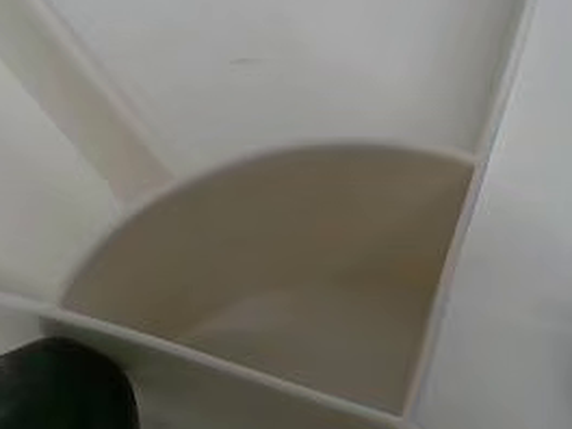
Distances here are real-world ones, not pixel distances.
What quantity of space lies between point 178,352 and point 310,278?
0.022m

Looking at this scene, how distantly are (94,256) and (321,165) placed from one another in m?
0.026

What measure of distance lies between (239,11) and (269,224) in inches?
2.15

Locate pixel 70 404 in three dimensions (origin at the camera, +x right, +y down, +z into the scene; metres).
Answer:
(-0.020, 0.018, 0.079)

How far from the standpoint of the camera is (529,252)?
4.37 inches

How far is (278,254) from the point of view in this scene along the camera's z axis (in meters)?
0.102

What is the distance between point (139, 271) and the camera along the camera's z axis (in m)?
0.094

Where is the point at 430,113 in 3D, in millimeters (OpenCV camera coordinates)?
(21, -14, 127)

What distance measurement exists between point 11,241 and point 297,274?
0.041 metres

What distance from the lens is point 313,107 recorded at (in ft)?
0.427

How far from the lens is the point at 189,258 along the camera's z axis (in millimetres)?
97

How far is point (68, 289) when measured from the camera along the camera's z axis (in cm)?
9.2

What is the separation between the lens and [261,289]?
10.5 cm

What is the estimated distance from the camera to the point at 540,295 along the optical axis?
10.7 centimetres

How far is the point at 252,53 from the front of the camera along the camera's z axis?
0.137 metres

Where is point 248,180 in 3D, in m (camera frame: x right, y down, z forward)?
(-0.004, -0.003, 0.093)
